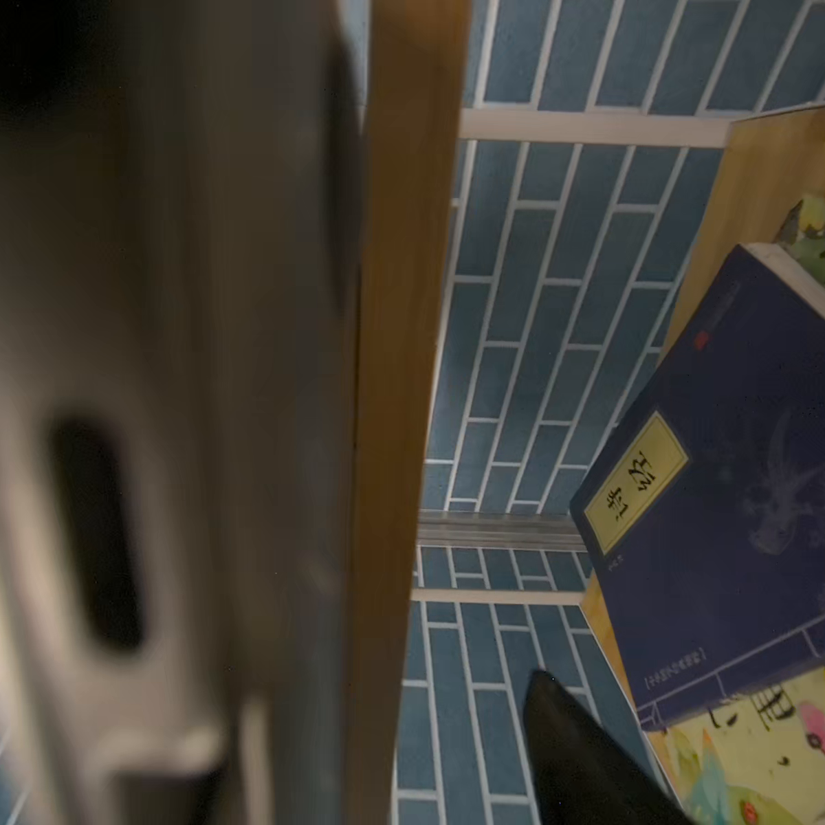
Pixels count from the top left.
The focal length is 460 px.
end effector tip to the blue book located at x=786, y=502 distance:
185 mm
